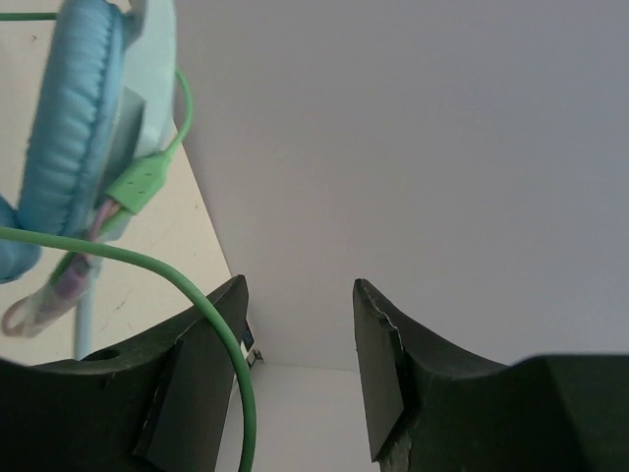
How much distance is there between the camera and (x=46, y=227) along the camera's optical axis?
0.159 metres

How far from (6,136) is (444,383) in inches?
18.86

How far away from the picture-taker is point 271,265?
69.9 cm

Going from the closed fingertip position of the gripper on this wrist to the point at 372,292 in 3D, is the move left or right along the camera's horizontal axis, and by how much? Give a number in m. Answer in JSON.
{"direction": "right", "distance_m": 0.025}

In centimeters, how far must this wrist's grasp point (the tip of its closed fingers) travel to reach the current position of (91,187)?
9.7

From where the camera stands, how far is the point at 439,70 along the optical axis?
0.470m

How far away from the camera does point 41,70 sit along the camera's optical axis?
0.414 m

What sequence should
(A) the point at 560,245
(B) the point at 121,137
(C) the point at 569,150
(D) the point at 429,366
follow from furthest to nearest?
(A) the point at 560,245 → (C) the point at 569,150 → (B) the point at 121,137 → (D) the point at 429,366

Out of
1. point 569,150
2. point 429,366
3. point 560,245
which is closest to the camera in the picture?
point 429,366

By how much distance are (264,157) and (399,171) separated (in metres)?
0.207

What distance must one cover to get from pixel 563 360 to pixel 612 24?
525 millimetres

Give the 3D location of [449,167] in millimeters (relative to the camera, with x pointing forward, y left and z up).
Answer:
(523, -184, 101)

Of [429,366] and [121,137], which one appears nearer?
[429,366]

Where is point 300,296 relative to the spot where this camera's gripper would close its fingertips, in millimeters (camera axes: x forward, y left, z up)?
(566, 21, -85)

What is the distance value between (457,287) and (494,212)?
0.455 ft

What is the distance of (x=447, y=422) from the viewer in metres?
0.056

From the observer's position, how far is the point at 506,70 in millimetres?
449

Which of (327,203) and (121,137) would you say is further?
(327,203)

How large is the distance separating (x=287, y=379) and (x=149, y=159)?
69.4cm

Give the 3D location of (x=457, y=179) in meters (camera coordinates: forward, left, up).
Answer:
(0.528, -0.196, 0.086)

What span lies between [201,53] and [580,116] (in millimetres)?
500

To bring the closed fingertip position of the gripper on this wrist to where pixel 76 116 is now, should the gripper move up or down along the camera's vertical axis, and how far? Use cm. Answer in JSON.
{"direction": "up", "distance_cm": 6.6}

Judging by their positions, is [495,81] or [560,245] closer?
[495,81]

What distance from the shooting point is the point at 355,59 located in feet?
1.614

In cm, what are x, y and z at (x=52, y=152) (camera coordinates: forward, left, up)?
(15.0, 10.3, 3.5)

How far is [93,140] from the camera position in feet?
0.511

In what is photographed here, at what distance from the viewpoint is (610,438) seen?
0.099 ft
